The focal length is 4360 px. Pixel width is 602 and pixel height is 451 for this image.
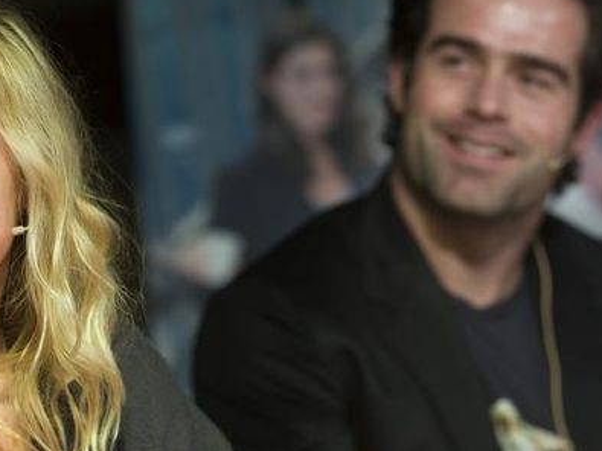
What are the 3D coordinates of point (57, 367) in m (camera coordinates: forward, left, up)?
(6.07, 0.34, -0.20)

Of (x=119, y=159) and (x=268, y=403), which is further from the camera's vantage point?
(x=119, y=159)

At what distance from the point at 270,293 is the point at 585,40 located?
0.93m

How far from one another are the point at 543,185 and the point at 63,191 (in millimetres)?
2132

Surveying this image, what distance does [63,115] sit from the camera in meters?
5.98

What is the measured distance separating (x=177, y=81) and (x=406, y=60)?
2666mm

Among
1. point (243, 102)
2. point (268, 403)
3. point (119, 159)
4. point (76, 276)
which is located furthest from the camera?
point (119, 159)

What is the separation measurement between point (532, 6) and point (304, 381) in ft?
3.15

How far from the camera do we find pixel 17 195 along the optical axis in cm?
588

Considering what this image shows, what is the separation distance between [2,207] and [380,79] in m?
4.64

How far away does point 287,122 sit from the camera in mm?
10579

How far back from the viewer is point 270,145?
10602 millimetres

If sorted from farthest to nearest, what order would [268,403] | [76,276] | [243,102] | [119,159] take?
[119,159] → [243,102] → [268,403] → [76,276]

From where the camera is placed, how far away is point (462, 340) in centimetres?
753

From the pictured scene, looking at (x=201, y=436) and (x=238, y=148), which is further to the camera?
(x=238, y=148)

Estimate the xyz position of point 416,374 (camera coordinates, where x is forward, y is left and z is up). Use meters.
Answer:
(7.41, -0.20, -0.25)

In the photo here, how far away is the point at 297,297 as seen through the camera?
746 cm

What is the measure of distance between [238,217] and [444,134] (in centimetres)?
300

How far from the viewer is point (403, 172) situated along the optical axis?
7.80 m

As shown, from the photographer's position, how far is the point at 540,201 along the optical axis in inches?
314

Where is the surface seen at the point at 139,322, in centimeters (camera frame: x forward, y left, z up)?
(675, 25, -15)

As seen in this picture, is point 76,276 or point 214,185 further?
point 214,185

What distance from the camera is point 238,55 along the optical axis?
35.0 ft
